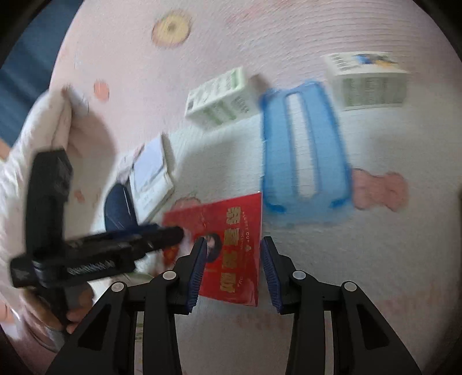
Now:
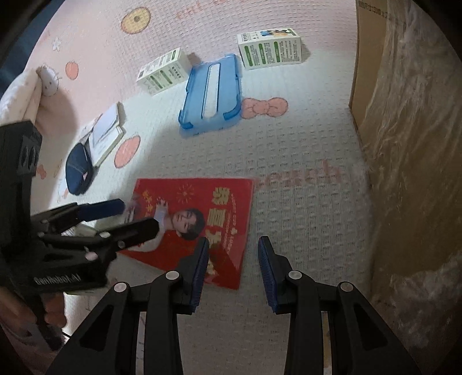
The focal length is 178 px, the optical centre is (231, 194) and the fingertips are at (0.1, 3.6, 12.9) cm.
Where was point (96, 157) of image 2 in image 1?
[141, 213]
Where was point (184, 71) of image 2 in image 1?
[253, 103]
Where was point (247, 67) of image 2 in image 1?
[343, 105]
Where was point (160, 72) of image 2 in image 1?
[219, 103]
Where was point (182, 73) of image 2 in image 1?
[249, 106]
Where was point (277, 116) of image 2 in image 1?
[398, 210]
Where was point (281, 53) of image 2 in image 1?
[390, 92]
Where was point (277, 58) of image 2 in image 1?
[384, 98]
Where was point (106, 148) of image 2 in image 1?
[153, 205]
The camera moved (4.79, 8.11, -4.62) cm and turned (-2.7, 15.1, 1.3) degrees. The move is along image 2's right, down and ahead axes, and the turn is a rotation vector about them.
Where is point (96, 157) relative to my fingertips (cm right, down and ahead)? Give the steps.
Same point in image 1: (141, 213)
Lens distortion: too large to triangulate
Depth: about 23.1 cm
Right of the camera: about -22.7 cm
Down from the camera: about -6.3 cm
From the fingertips = (right, down, depth) - fingertips = (-22.7, -6.3, 23.1) - (0.1, 3.6, 12.9) = (-22.8, -9.9, 10.2) cm
Between the fingers? no
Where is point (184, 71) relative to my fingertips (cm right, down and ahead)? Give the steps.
Same point in image 1: (253, 103)
Lens distortion: too large to triangulate
Depth: about 22.0 cm
Right of the camera: about -7.2 cm
Down from the camera: about -19.0 cm
From the fingertips = (right, down, depth) - fingertips = (-7.2, -19.0, 22.0) - (0.1, 3.6, 12.9) = (-7.3, -22.6, 9.1) cm
Between the fingers? no
